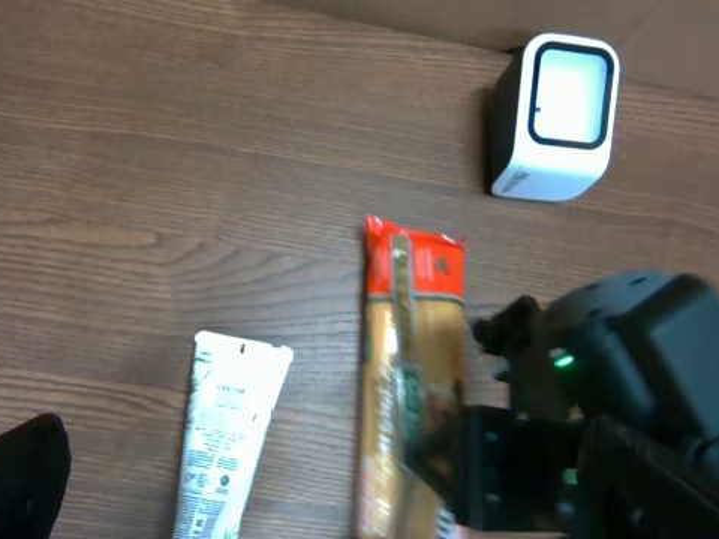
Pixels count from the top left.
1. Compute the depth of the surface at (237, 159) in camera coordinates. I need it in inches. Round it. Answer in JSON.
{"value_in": 17}
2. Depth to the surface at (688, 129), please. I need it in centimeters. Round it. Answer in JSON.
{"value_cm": 55}
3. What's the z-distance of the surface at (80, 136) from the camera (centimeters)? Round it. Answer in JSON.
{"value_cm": 40}
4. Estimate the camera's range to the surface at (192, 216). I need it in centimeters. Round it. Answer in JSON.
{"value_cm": 40}
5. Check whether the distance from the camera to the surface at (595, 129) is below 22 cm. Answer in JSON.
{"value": false}
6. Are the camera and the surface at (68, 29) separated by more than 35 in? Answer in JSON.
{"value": false}
